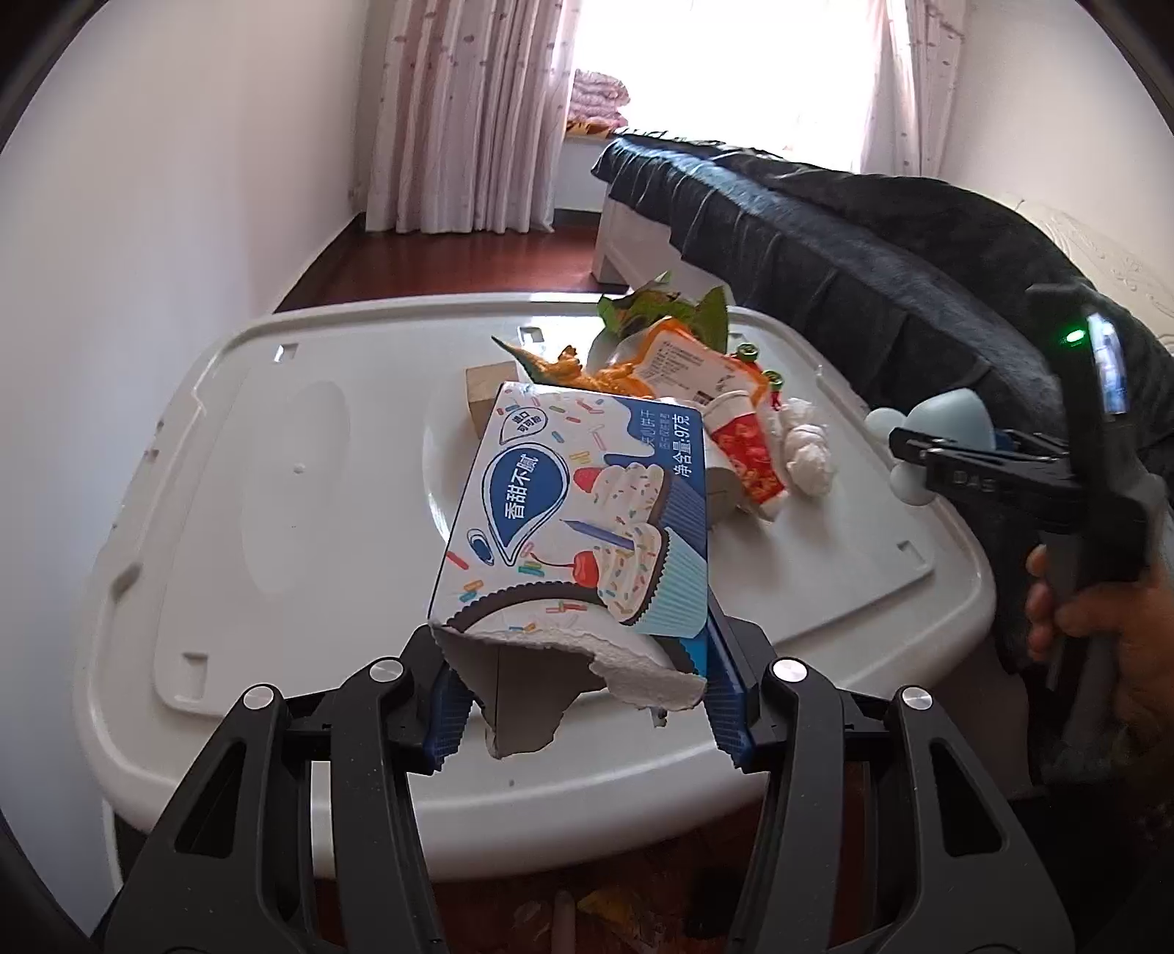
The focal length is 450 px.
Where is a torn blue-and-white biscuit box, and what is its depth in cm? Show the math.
Position in the image: (572, 584)
Endpoints: (441, 569), (706, 569)
Apparent span = 706 − 441 = 265 px
True span ≈ 5.3 cm
Depth = focal length × true span / apparent span = 450 × 5.3 / 265 = 9.0 cm
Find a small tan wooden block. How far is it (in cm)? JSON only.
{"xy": [483, 379], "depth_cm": 28.1}
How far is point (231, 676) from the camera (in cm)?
14.4
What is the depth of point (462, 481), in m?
0.258
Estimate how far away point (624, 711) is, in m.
0.178
